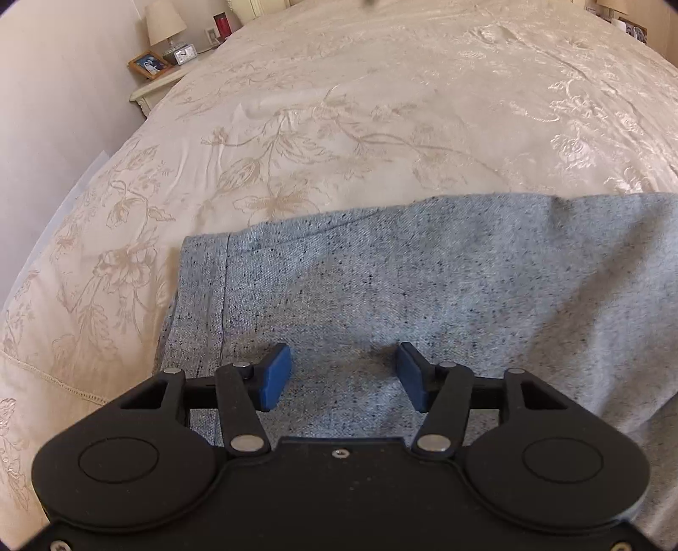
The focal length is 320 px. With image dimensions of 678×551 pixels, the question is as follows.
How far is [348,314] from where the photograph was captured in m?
0.165

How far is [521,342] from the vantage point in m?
0.141

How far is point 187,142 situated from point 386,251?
32.3cm

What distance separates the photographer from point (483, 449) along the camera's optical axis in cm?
5.5

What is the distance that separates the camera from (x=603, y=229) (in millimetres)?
167

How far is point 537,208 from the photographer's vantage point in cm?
18.9

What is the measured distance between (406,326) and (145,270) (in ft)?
0.716

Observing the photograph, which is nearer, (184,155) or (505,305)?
(505,305)

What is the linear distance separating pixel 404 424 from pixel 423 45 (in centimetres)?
61.5

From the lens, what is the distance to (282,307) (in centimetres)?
17.3

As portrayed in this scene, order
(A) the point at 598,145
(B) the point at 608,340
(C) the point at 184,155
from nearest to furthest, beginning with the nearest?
(B) the point at 608,340
(A) the point at 598,145
(C) the point at 184,155

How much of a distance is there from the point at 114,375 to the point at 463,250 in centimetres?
26.1

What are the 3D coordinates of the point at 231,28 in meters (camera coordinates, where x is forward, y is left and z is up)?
(1.160, 0.557, 1.252)

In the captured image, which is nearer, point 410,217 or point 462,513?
point 462,513

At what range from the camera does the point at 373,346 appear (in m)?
0.153

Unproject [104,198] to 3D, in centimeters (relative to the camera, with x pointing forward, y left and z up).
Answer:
(31.8, 31.0, 10.1)

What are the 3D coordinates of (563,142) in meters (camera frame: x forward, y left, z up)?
(0.241, -0.225, 0.136)

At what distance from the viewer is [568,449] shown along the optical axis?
48mm

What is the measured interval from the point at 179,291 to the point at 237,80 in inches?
19.56

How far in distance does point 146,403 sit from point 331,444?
5.8 centimetres

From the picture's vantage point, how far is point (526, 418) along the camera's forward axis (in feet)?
0.204

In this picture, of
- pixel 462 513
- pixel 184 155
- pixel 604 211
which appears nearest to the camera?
pixel 462 513

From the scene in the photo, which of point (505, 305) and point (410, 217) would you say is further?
point (410, 217)
